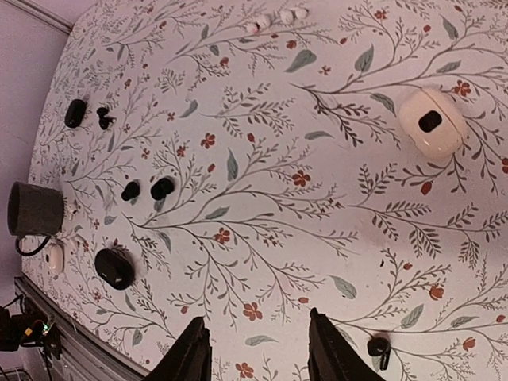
Operator: To tow the white case at <431, 121> closer to the centre of the photo, which side of it should the rope be tied to, right or left?
Robot: left
Operator: Would the left arm have the shorter reach to the grey cup, if arms stood at the photo's left and right edges?
Robot: yes
